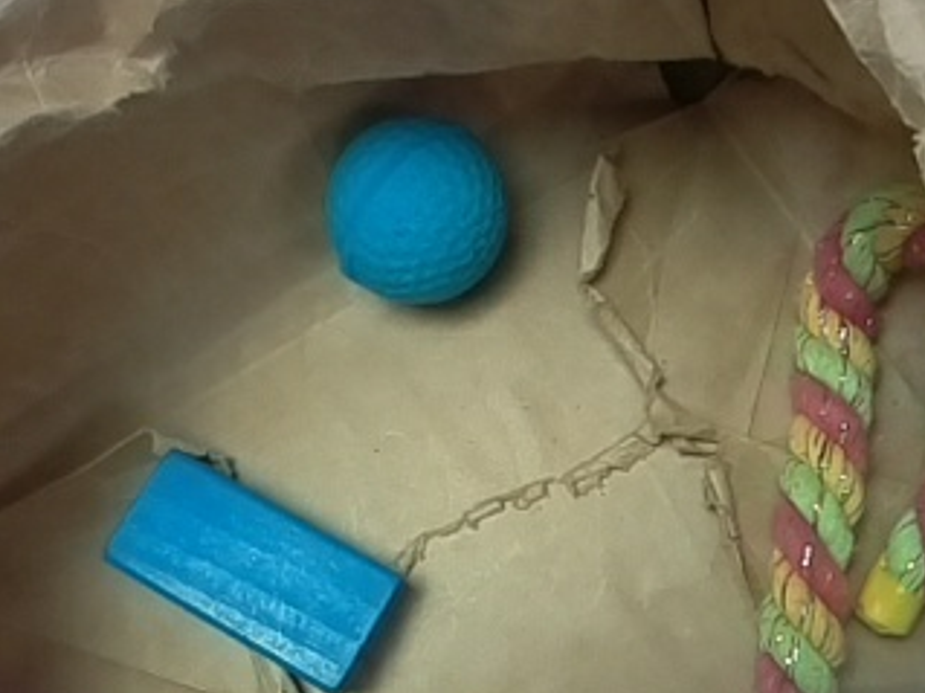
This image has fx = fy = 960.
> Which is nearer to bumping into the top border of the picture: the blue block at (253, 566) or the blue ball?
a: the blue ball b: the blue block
a: the blue ball
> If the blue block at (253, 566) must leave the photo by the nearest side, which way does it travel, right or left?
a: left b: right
a: left
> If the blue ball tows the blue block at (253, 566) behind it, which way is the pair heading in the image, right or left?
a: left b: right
b: right
